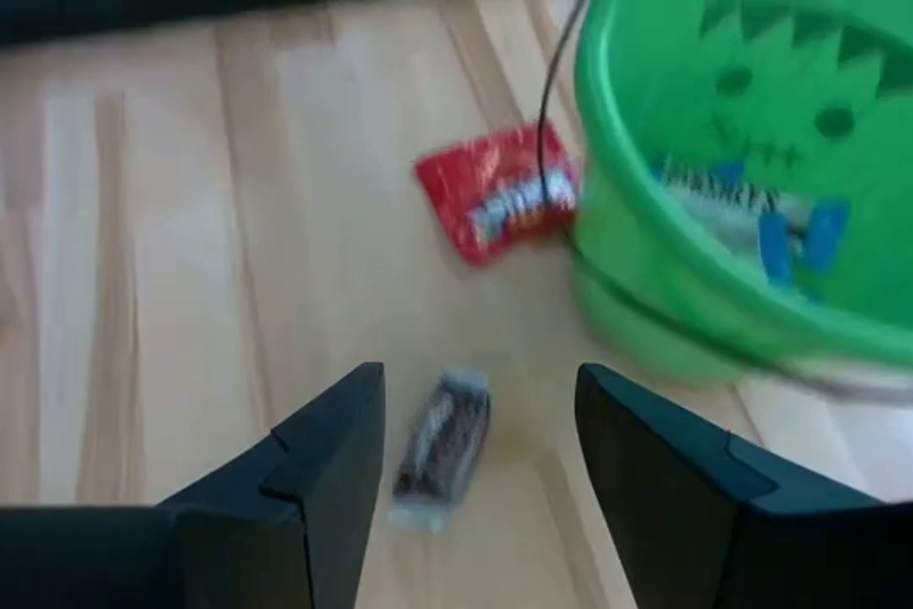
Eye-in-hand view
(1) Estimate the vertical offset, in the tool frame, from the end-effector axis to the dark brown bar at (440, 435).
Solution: Down 78 mm.
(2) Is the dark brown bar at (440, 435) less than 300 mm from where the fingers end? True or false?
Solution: True.
